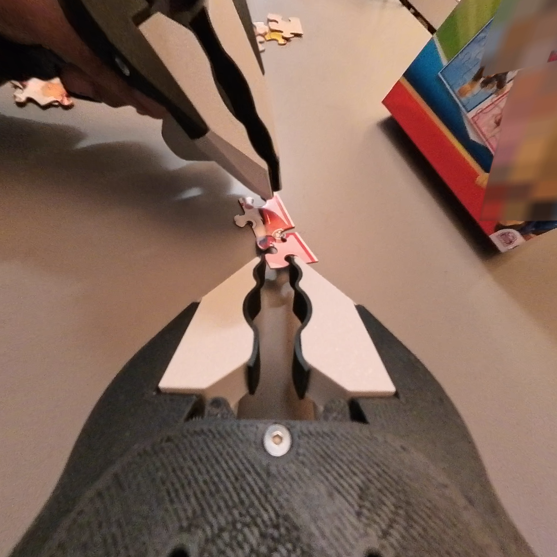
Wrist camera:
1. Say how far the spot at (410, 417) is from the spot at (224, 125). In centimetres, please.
14.5 cm.
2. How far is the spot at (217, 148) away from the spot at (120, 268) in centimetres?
10.1 cm.
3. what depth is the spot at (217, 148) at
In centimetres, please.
12.6 cm.
